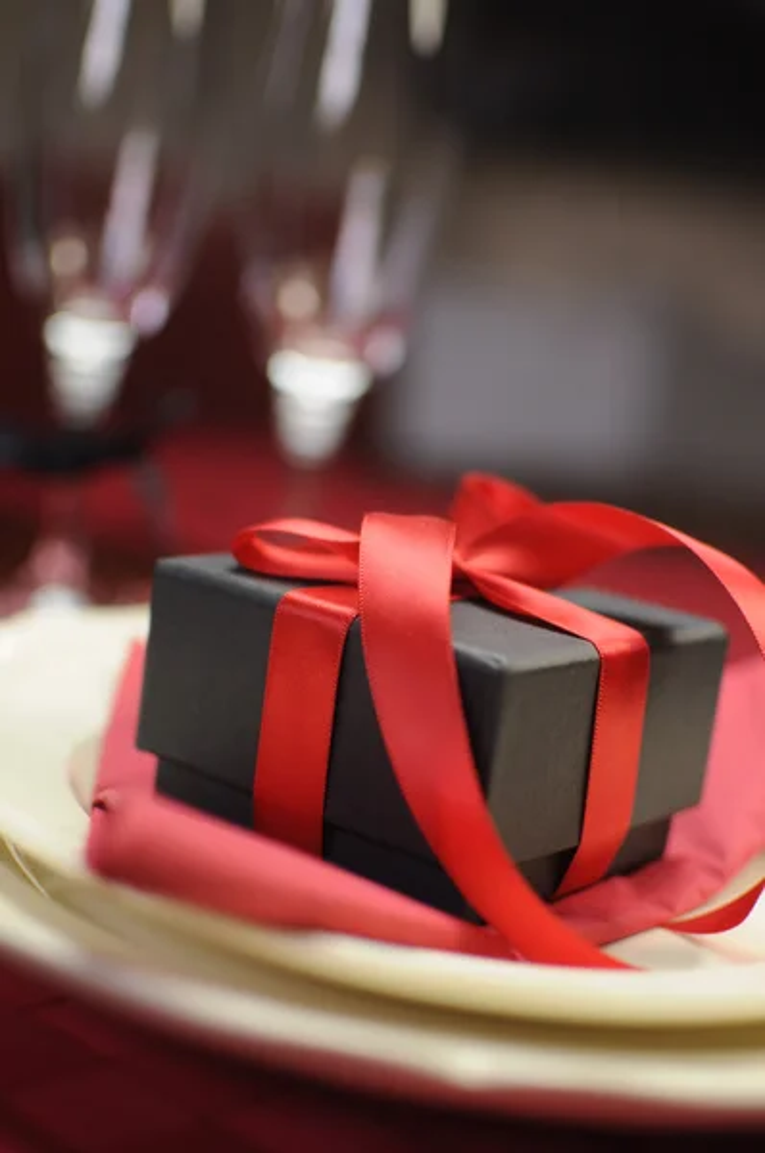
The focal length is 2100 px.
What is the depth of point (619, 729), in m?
0.380
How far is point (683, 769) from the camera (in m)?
0.405
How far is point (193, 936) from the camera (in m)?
0.312
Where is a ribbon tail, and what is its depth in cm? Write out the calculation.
Pixel: (444, 733)
Endpoints: (368, 517), (529, 959)
Apparent size = √((529 - 368)² + (959 - 517)²) = 470 px
Actual size ≈ 7.8 cm
Distance from the camera = focal length × actual size / apparent size = 2100 × 7.8 / 470 = 34.9 cm
